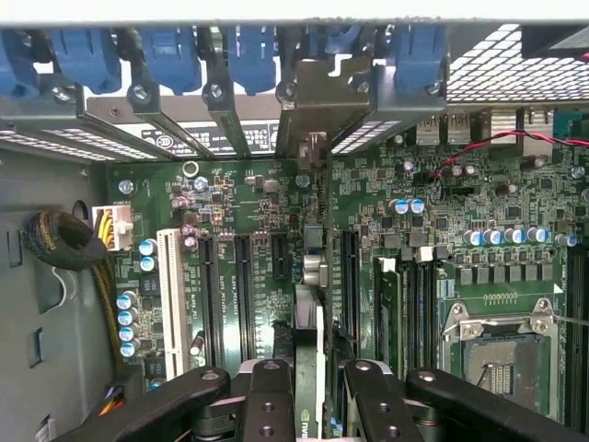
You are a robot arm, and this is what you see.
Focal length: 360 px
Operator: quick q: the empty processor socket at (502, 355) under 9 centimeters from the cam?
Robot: no
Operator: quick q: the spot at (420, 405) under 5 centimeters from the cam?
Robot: no
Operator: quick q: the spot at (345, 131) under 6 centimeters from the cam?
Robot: no
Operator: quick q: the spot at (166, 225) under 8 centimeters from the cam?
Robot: no
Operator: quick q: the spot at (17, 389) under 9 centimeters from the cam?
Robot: no
